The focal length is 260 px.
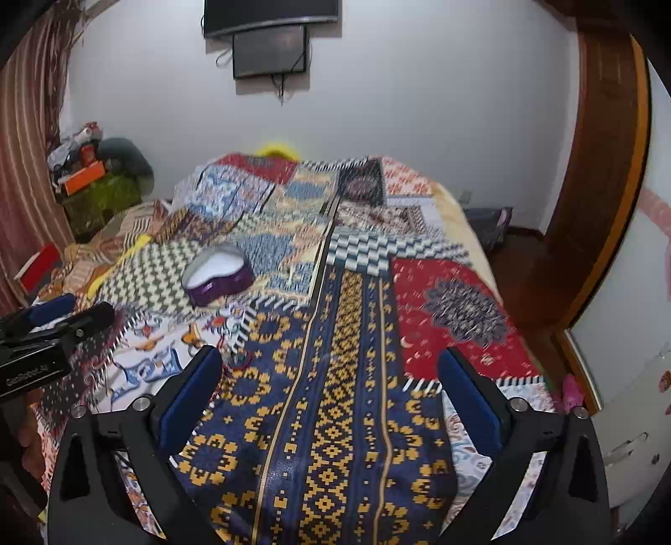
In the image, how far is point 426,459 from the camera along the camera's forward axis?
0.130 metres

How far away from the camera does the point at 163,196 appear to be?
149.5 centimetres

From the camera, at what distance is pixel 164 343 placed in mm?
259

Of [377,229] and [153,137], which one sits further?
[153,137]

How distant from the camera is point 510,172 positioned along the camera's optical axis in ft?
4.416

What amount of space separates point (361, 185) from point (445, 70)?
1.086 meters

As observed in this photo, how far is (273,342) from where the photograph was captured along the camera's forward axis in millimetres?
227

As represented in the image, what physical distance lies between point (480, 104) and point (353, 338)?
1.648 meters

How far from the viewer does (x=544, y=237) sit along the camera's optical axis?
1.533 m

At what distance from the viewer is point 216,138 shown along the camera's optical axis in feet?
4.210

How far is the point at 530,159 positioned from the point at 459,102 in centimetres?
69.8

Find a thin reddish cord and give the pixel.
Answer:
[235,363]

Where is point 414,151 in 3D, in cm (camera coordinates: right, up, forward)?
(51.5, 74.4, 134.1)

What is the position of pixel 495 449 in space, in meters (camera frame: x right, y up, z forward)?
(0.053, -0.054, 0.055)

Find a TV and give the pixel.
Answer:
(269, 17)

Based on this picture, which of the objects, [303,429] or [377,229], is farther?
[377,229]

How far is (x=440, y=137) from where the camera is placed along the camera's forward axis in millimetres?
1270

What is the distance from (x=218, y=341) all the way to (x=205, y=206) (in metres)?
0.465

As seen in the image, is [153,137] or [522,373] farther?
[153,137]

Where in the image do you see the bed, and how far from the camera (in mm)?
[445,293], 297 mm
